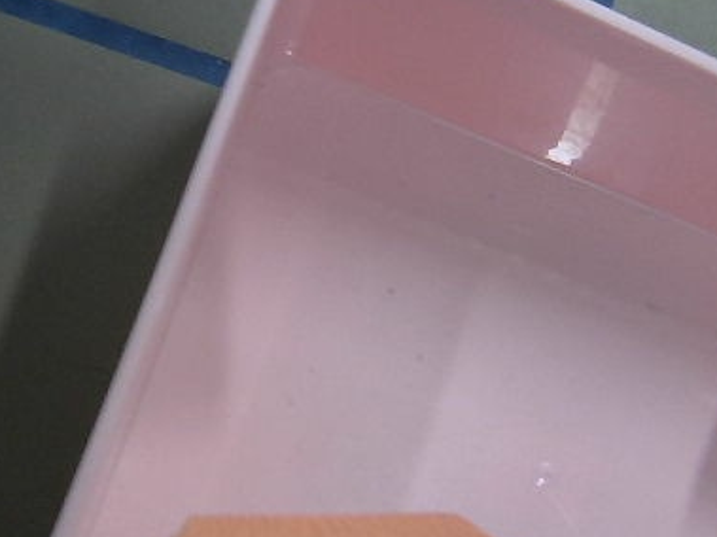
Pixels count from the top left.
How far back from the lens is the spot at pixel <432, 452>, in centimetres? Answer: 32.6 cm
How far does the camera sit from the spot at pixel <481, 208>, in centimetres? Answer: 33.7 cm
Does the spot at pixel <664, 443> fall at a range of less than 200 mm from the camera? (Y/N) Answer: N
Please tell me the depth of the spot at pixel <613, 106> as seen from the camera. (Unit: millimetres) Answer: 283 mm
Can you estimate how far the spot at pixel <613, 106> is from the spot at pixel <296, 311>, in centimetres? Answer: 12.5 cm
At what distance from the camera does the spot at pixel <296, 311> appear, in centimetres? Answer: 31.7 cm
